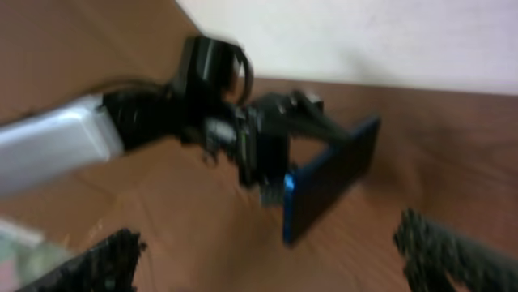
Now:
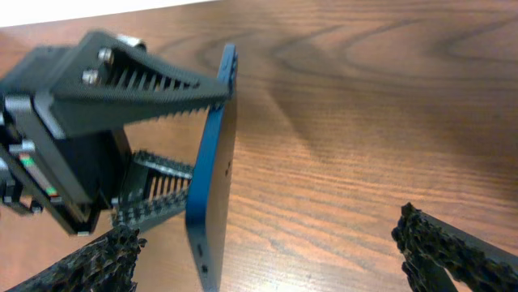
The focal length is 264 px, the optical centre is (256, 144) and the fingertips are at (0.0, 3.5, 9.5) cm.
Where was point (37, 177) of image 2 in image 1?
[243, 147]
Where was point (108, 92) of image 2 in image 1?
[287, 119]
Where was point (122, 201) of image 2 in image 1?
[270, 184]
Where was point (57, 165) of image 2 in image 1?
[252, 145]
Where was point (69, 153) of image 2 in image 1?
[259, 142]
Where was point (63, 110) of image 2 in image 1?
[265, 121]
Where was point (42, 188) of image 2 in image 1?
[242, 154]
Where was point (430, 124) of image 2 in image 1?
out of view
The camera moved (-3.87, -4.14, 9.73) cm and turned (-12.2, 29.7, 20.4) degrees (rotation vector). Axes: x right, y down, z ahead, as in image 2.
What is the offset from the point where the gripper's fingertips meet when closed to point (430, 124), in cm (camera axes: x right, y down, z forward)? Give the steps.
Match in image 1: out of view, so can't triangulate
Depth ≈ 27.4 cm
Right of the camera ≈ 18.3 cm
Down from the camera ≈ -2.1 cm
From the fingertips = (right, down, depth) - fingertips = (18.3, -2.1, 27.4) - (0.0, 3.5, 9.5) = (18.3, -5.6, 17.9) cm
Between the fingers? no
